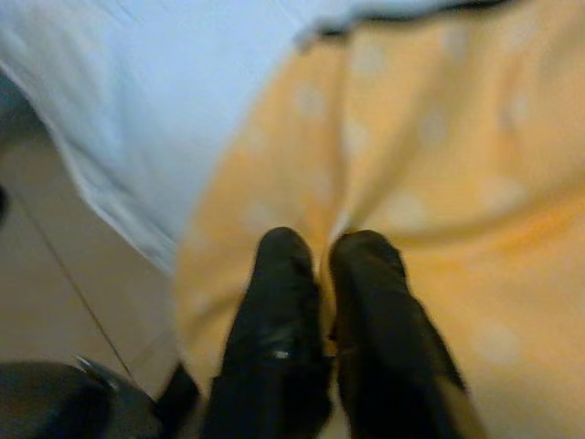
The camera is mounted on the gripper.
Can you tell how far pixel 392,55 is from the camera? Report lengths in inches.

4.1

the depth at the yellow blanket at 430,165? Report lengths in inches.

3.9

Pixel 563,363: less than 2 in from camera? Answer yes or no.

No.

Pixel 503,111: more than 8 in from the lens or not? Answer yes or no.

No.

Which lies at the greater depth: pixel 251,198 or pixel 328,263?

pixel 251,198

